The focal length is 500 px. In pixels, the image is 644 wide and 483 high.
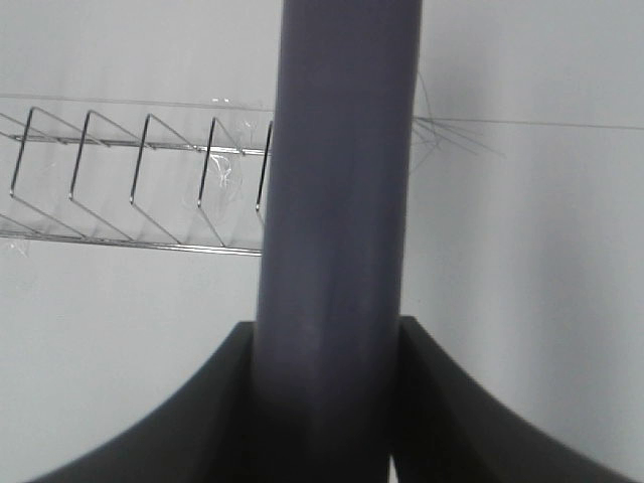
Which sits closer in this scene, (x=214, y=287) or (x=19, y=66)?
(x=214, y=287)

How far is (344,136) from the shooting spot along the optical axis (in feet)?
0.334

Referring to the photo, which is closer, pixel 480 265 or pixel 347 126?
pixel 347 126

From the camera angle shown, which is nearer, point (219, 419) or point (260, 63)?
point (219, 419)

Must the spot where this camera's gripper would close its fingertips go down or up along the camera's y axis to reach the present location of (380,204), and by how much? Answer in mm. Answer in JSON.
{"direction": "up", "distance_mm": 35}

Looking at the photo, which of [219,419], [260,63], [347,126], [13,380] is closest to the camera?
[219,419]

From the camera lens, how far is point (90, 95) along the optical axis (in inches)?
17.27

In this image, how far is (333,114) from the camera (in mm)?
102

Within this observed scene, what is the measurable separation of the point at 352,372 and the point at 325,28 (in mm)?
70

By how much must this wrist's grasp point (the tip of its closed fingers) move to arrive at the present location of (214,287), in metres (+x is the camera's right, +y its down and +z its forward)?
(-0.085, 0.019, 0.279)

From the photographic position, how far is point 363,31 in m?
0.102

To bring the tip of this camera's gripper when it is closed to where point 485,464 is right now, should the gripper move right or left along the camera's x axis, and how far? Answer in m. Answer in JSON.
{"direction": "right", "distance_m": 0.020}

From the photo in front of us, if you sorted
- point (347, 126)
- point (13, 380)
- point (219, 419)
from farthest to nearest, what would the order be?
point (13, 380), point (347, 126), point (219, 419)

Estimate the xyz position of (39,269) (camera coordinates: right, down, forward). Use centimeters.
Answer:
(-22.5, 3.6, 40.5)

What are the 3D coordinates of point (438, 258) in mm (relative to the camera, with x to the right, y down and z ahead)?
(92, 27, 401)

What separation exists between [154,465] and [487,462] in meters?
0.042

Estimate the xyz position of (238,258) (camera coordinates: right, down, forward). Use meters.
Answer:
(-0.067, 0.027, 0.405)

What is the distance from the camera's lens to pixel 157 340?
0.391m

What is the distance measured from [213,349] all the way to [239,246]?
0.271ft

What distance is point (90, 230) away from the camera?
0.411 m

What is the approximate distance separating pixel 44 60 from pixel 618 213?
0.500 metres

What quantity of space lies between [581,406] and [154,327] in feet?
1.065

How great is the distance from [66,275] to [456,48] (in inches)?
14.77

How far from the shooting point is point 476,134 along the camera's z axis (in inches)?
16.65

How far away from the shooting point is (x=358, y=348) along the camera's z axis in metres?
0.101

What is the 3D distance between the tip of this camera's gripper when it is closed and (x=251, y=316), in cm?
28.3

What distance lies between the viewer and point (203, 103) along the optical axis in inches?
17.13
